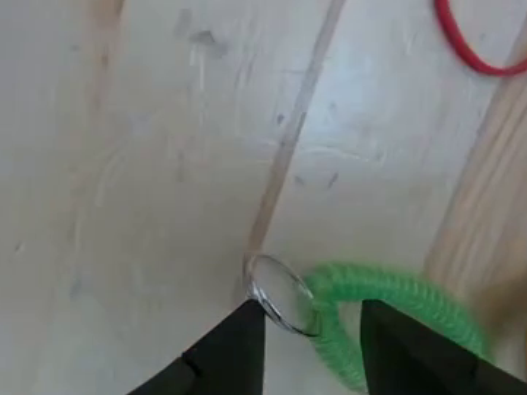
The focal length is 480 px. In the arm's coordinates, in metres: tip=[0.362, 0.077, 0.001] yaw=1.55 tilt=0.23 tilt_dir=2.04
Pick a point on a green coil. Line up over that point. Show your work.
Green coil: pixel (342, 283)
Going straight down, the gripper lands at: (301, 298)
Offset right in the picture ≈ 0.010 m
Offset up in the picture ≈ 0.004 m
Picture right, in the arm's axes = (cos(yaw), sin(yaw)) = (cos(1.55), sin(1.55)) = (0.021, 1.000)
Picture up, in the arm's axes = (-sin(yaw), cos(yaw)) = (-1.000, 0.021)
Move = offset right × picture right + offset up × picture up = 0.010 × (0.021, 1.000) + 0.004 × (-1.000, 0.021) = (-0.004, 0.010) m
New position = tip + move = (0.362, 0.077) + (-0.004, 0.010) = (0.358, 0.087) m
Length of the move = √((-0.004)² + 0.010²) = 0.011 m
Lined up to begin with (within 0.02 m)? 0.011 < 0.02, so yes
